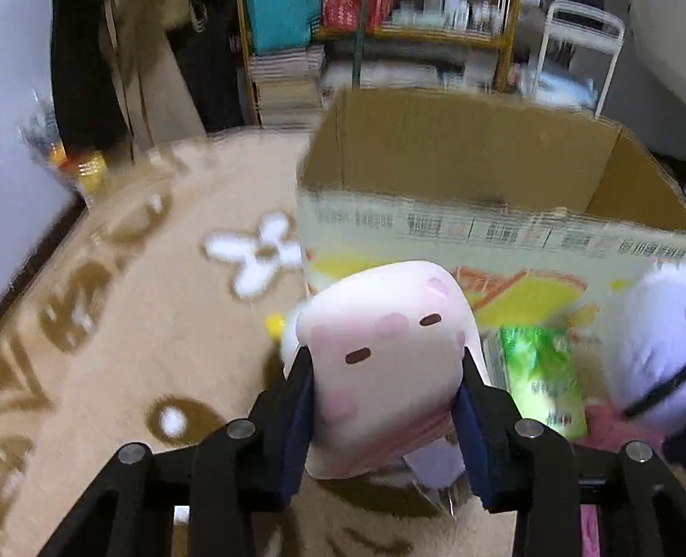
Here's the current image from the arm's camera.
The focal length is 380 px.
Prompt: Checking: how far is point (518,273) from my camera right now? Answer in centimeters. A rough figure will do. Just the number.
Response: 19

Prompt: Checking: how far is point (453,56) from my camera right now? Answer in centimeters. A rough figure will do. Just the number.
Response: 86

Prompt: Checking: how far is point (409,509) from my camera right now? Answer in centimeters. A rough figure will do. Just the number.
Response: 18

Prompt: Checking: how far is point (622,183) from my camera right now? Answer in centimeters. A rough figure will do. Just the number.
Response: 24

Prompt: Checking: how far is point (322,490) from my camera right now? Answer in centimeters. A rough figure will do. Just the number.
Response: 19

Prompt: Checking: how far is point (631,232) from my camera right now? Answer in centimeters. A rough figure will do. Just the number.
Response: 15

